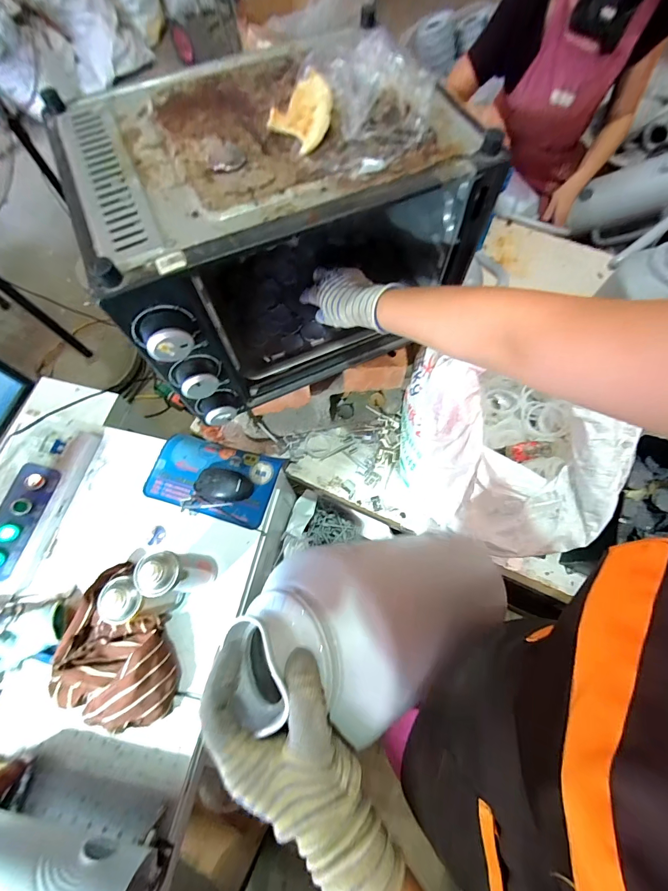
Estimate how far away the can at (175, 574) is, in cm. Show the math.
Endpoints: (132, 579), (216, 564)
Physical size ≈ 14.2 cm
Size in the image = √((216 − 132)² + (579 − 564)²) = 85 px
Focal length ≈ 350 px
Distance = focal length × physical size ÷ size in the image = 350 × 14.2 ÷ 85 = 58.5 cm
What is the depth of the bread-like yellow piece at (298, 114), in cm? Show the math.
Endpoints: (269, 131), (323, 76)
Physical size ≈ 8.1 cm
Size in the image = √((323 − 269)² + (131 − 76)²) = 77 px
Distance = focal length × physical size ÷ size in the image = 350 × 8.1 ÷ 77 = 36.8 cm
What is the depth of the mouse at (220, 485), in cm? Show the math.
Endpoints: (194, 485), (254, 485)
Physical size ≈ 12.2 cm
Size in the image = 254 − 194 = 60 px
Distance = focal length × physical size ÷ size in the image = 350 × 12.2 ÷ 60 = 71.2 cm
